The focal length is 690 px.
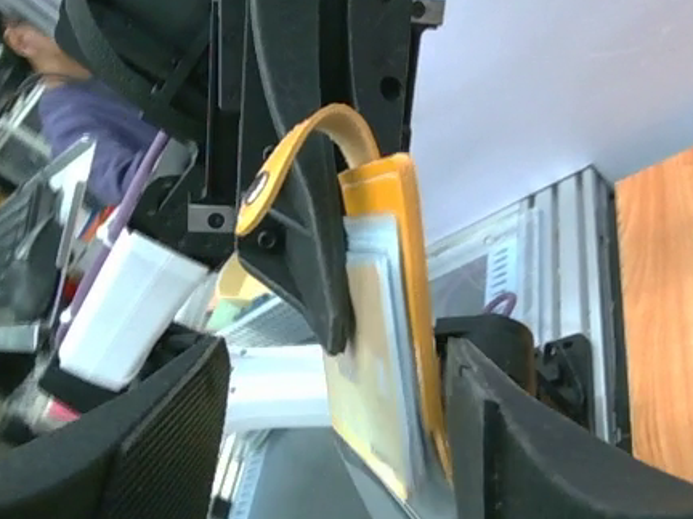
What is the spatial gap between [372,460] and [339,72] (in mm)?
116

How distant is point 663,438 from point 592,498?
47.7cm

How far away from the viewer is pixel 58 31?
303 mm

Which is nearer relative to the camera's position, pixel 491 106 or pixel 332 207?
pixel 332 207

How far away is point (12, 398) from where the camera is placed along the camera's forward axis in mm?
3778

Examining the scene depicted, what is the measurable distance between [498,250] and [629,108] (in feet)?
0.64

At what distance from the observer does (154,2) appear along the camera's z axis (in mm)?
288

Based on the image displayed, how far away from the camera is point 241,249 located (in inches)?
9.26

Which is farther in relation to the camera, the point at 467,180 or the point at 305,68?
the point at 467,180

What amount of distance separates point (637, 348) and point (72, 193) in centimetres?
51.0

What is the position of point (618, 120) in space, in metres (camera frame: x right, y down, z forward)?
(0.266, -0.135, 0.665)

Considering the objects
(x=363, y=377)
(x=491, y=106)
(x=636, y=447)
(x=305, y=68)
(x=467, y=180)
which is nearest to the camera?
(x=363, y=377)

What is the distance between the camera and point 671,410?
49.1 cm

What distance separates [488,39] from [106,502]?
2.022 feet

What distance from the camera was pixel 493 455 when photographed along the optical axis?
0.09m

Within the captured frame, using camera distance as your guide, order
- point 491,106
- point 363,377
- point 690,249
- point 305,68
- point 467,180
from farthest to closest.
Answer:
point 467,180 → point 491,106 → point 690,249 → point 305,68 → point 363,377

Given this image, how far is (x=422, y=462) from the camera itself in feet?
0.49

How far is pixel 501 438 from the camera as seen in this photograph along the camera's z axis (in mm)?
92

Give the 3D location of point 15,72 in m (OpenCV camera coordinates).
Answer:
(-0.306, -0.173, 0.644)

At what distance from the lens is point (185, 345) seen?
519 mm

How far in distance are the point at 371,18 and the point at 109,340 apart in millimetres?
322

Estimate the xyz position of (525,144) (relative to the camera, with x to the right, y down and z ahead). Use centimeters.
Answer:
(18.6, -11.9, 71.2)

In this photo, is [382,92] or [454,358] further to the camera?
[382,92]
